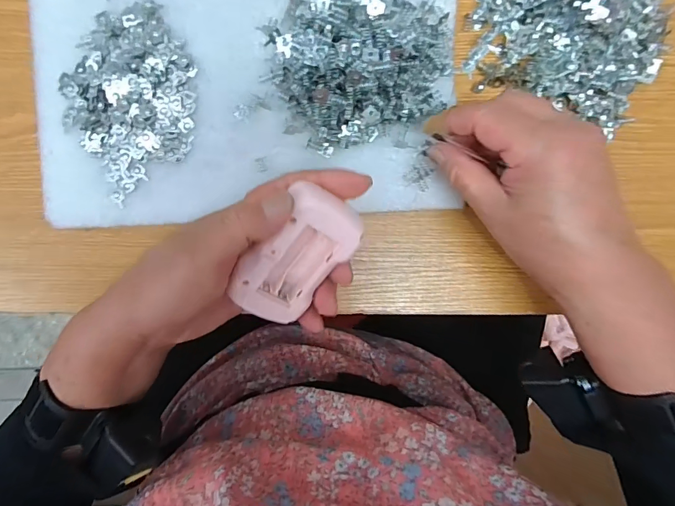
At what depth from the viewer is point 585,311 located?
9.80 inches

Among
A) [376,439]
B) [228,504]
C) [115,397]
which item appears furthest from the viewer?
[376,439]

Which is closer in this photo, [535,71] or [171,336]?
[171,336]

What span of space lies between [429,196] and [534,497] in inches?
7.88

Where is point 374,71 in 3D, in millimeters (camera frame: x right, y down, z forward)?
(22, -116, 261)

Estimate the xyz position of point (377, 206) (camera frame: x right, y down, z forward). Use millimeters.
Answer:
(28, -34, 300)

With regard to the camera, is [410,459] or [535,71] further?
[535,71]

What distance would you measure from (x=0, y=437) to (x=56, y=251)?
136 mm

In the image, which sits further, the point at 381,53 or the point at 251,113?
the point at 251,113

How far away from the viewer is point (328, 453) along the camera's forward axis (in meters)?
0.270

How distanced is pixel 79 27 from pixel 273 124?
156mm

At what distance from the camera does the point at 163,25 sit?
277 millimetres

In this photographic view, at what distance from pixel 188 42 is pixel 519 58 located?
23.7 centimetres

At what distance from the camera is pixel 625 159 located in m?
0.331

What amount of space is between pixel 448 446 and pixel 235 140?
0.261 m

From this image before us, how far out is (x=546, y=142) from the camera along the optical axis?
22.6cm

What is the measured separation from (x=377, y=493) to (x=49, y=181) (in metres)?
0.313

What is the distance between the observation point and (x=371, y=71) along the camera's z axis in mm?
260

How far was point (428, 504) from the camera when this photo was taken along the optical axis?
241 mm

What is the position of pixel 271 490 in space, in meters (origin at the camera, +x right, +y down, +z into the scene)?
(-0.041, 0.145, 0.244)

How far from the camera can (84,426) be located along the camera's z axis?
0.802ft

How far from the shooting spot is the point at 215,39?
28.2cm

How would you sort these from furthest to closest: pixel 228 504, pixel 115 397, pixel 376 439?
pixel 376 439 > pixel 115 397 > pixel 228 504
